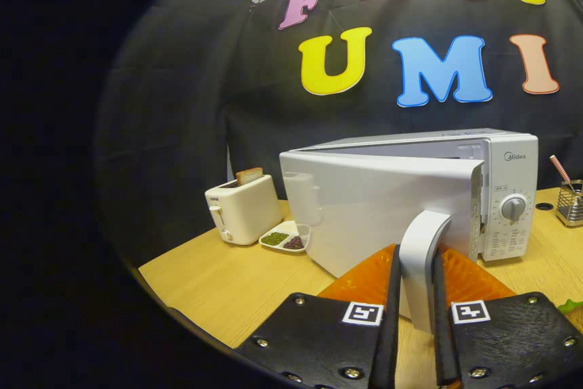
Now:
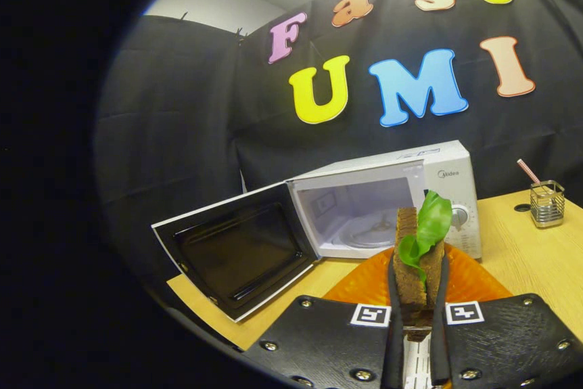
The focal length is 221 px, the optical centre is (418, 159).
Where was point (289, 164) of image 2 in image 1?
[283, 138]
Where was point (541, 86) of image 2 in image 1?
[565, 88]
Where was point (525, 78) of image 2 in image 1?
[551, 78]
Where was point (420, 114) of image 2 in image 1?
[442, 98]
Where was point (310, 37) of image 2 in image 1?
[330, 7]
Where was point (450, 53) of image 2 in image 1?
[480, 41]
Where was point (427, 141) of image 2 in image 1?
[449, 126]
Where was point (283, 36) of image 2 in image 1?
[300, 3]
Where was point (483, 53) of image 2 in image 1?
[513, 48]
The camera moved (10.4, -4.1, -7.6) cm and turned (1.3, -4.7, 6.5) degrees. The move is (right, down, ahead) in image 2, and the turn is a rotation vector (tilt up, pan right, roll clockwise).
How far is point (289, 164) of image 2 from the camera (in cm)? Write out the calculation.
Same point in image 1: (283, 138)
Lens distortion: too large to triangulate
Depth ≈ 88.2 cm
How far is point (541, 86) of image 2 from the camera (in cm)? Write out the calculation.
Same point in image 1: (565, 88)
Lens distortion: too large to triangulate
Depth ≈ 68.4 cm
